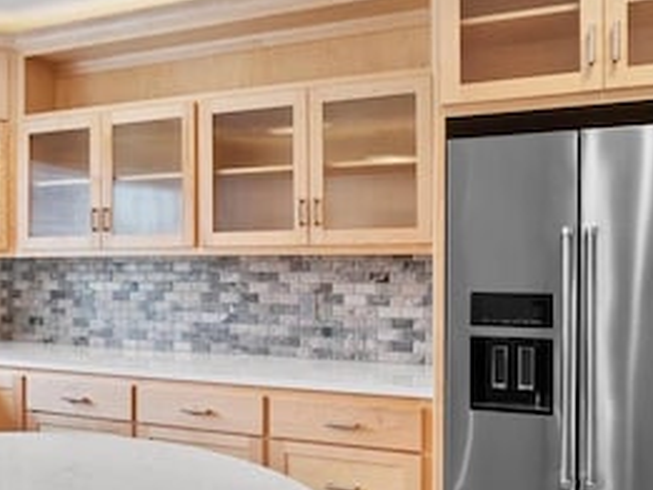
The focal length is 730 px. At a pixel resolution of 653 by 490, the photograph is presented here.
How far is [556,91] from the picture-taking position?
2488mm

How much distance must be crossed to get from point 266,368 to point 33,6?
6.44 feet

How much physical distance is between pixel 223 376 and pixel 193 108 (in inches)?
45.6

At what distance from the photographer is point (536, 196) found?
2.44 metres

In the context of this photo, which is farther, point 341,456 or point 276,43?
point 276,43

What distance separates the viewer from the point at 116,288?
11.5ft

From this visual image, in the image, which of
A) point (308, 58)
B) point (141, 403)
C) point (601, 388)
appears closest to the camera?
point (601, 388)

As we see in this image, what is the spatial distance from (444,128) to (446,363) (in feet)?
2.56

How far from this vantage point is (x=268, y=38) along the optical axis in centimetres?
336

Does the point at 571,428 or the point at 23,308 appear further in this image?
the point at 23,308

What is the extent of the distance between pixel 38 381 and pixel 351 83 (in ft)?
5.81

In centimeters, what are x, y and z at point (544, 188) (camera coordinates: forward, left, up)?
(243, -64, 17)

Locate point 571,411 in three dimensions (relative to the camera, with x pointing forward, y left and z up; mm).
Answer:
(2377, -716, -509)

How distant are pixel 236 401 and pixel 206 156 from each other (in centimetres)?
105

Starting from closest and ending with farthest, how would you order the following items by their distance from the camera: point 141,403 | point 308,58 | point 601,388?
point 601,388, point 141,403, point 308,58

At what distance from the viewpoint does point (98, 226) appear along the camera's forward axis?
321 centimetres

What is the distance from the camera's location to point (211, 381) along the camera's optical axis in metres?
2.72

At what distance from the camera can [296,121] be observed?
2.99 meters

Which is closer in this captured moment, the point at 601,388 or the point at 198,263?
the point at 601,388

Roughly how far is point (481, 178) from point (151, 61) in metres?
1.84

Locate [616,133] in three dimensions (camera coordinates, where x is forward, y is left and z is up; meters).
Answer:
(2.37, -0.82, 0.32)

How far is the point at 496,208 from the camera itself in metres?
2.47

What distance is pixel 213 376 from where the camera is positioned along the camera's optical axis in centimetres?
275
